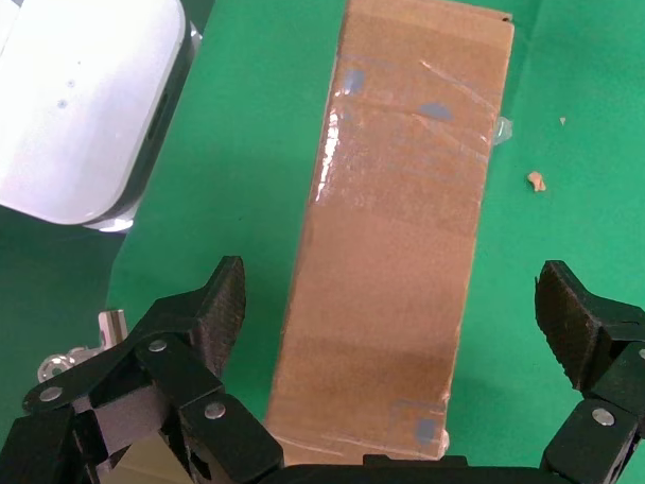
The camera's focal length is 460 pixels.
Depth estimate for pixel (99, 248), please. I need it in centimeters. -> 105.9 cm.
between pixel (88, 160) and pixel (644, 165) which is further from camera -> Pixel (88, 160).
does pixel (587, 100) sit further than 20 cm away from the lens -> Yes.
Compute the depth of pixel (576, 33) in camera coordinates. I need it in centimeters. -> 36.6 cm.
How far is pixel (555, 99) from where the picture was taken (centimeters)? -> 36.3 cm.
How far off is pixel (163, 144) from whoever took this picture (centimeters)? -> 39.3 cm.
